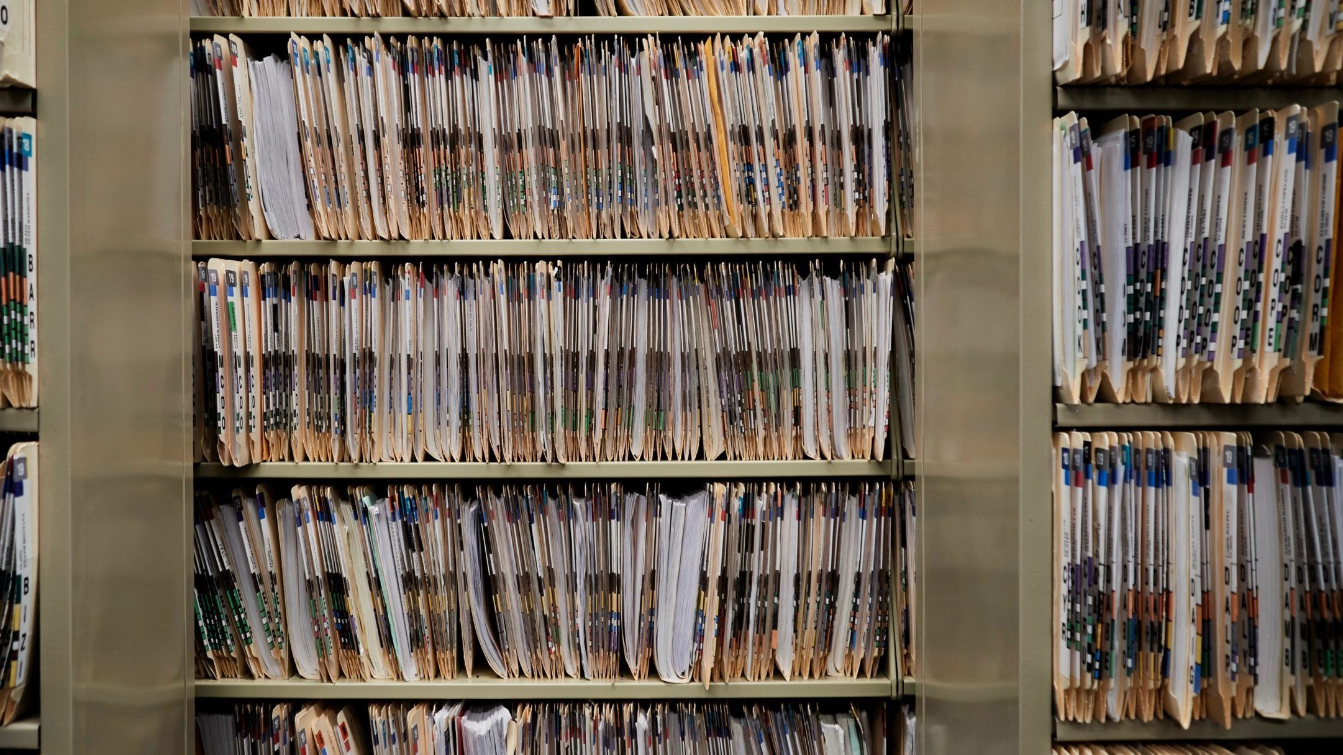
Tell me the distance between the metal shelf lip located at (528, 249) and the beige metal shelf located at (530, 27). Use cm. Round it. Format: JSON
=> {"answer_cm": 28}
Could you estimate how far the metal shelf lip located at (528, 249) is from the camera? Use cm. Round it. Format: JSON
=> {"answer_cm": 131}
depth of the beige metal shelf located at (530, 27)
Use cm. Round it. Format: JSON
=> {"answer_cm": 130}
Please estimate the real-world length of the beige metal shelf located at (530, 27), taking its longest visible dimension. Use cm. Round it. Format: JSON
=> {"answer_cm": 89}
